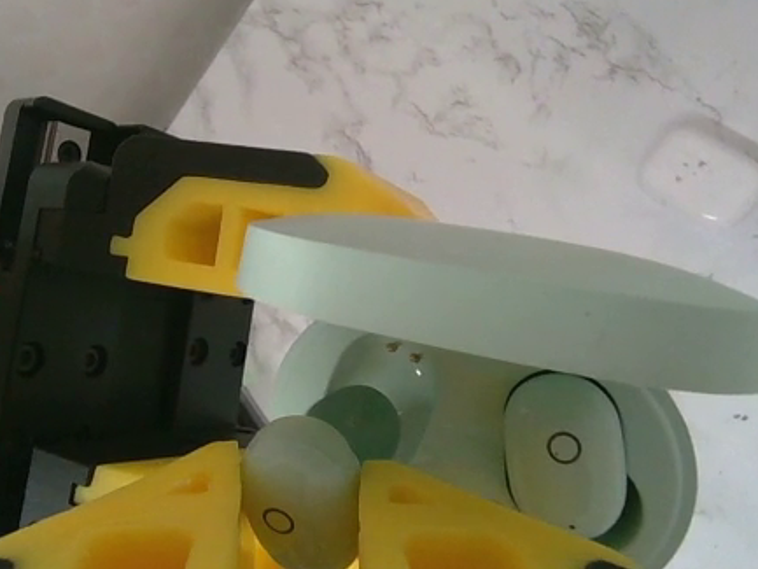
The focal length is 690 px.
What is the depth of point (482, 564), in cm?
7.1
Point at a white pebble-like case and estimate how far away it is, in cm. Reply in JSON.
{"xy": [702, 167], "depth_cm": 36.5}
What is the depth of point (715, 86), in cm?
39.2
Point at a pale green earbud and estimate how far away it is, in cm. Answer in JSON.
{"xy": [301, 489], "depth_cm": 8.2}
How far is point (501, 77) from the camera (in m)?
0.478
